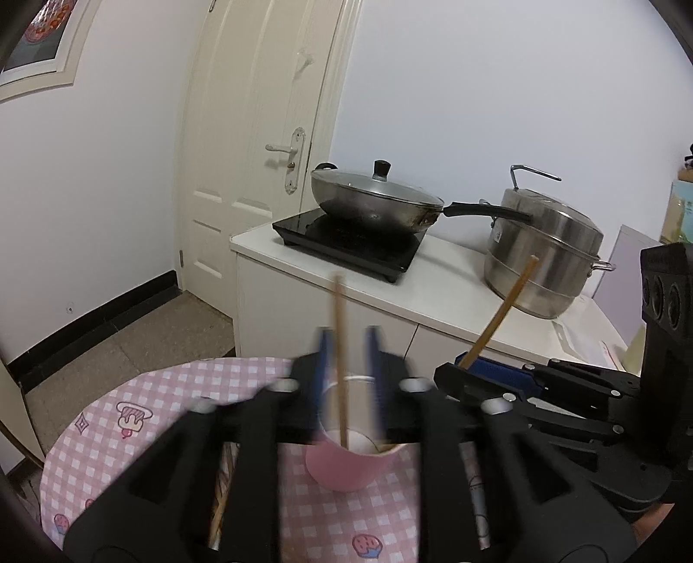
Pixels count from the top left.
depth reading for the spot at pixel (431, 414) (cm)	6.2
depth reading for the spot at pixel (296, 176) (cm)	95.2
depth reading for the spot at pixel (305, 94) (cm)	82.8
depth reading for the spot at pixel (571, 205) (cm)	62.2
depth reading for the spot at pixel (556, 251) (cm)	41.1
depth reading for the spot at pixel (298, 83) (cm)	82.1
range to the spot at pixel (215, 247) (cm)	127.1
the spot at pixel (296, 176) to the spot at pixel (298, 83) dist (cm)	37.2
